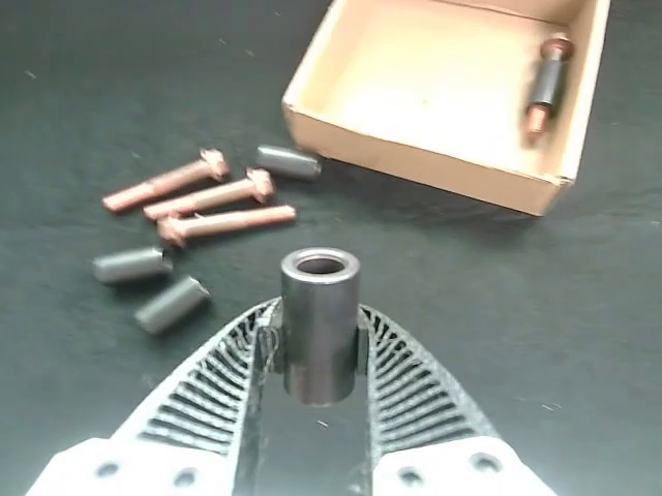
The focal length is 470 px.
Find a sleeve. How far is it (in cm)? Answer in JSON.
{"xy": [321, 301], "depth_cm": 11.1}
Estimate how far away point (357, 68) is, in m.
0.318
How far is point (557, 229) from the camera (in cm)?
26.8
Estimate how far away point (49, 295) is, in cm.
28.6
